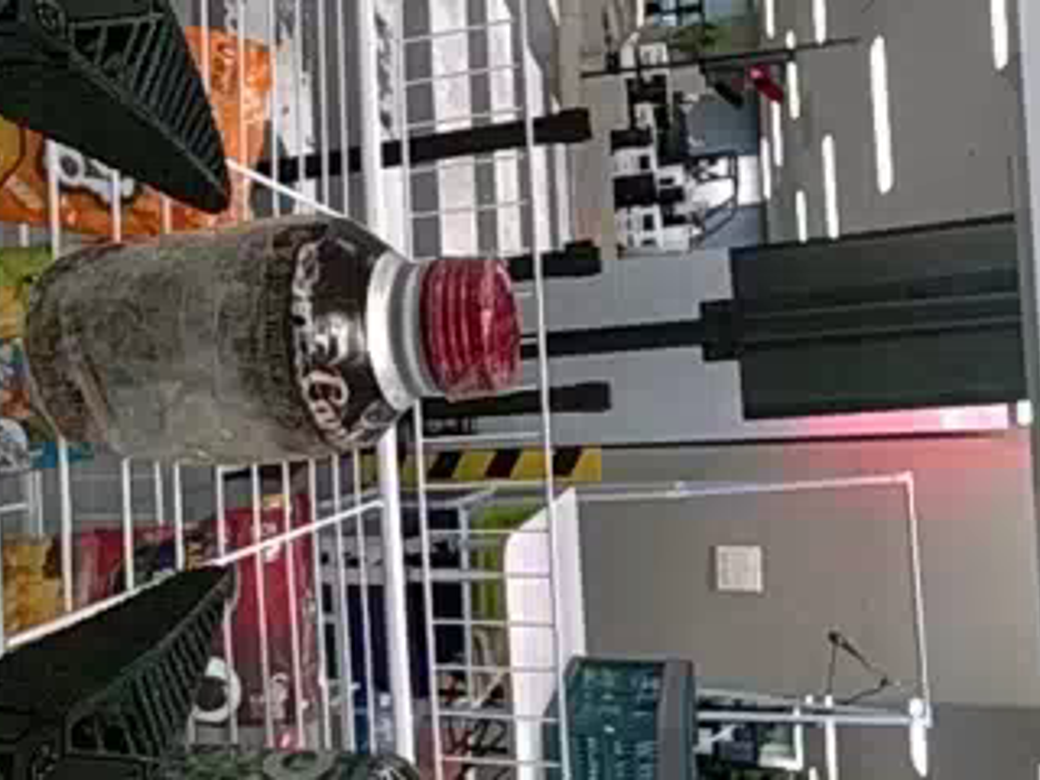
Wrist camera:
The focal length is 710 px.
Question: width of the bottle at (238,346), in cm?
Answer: 6.1 centimeters

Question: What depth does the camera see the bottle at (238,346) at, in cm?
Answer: 16.6 centimeters

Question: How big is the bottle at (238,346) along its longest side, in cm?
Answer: 12.7 centimeters

